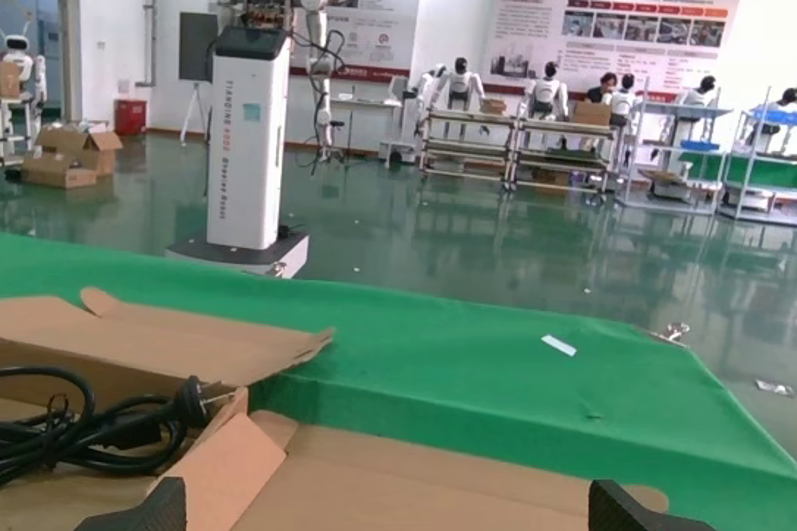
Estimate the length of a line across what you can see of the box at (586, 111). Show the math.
Real span ≈ 34.7 cm
Edge pixels: (574, 110), (610, 115)
Span in the image = sqrt((610 - 574)^2 + (115 - 110)^2) = 36 px
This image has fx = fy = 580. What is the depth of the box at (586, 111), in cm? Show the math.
Depth = focal length * real span / span in the image = 580 * 34.7 / 36 = 559.1 cm
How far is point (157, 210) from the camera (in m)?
4.16
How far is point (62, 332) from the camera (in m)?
0.55
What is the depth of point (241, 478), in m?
0.37
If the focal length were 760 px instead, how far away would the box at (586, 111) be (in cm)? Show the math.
Depth = focal length * real span / span in the image = 760 * 34.7 / 36 = 732.6 cm
